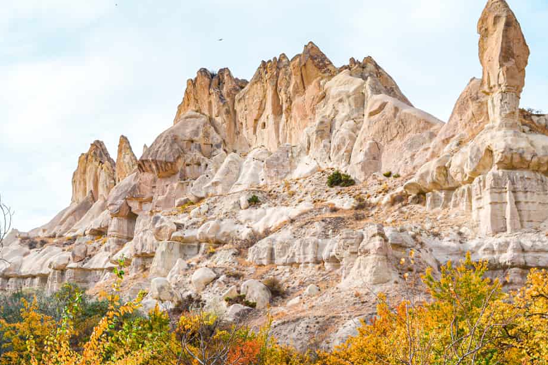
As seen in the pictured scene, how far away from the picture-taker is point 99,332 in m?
6.94

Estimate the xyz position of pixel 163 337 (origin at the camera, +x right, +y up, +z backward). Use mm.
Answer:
(-3166, -4457, -15075)

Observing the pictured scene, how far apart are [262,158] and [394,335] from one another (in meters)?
39.8

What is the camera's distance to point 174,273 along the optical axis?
31907 mm

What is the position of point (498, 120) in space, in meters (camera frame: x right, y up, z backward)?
(11.68, 3.22, -27.79)

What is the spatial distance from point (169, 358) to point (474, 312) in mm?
8126

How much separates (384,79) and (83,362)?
4699 cm

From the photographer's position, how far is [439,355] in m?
10.1

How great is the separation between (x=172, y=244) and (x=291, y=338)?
1775cm

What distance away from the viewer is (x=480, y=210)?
86.7ft

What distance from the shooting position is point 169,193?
176 ft

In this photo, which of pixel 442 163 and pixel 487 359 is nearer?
pixel 487 359

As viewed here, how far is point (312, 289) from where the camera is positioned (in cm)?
2500

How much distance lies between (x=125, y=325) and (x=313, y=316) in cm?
1406

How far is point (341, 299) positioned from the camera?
877 inches

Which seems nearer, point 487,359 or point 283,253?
point 487,359

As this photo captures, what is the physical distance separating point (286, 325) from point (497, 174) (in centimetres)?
1320

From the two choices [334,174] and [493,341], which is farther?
[334,174]

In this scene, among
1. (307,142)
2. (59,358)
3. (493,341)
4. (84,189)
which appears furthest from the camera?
(84,189)

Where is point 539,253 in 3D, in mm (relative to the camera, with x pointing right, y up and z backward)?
(11884, -3167, -23845)

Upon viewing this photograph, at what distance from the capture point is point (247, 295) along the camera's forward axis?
26.0 meters

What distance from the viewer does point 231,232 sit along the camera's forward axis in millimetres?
34655

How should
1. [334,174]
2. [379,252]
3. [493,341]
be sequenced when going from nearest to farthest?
[493,341] → [379,252] → [334,174]
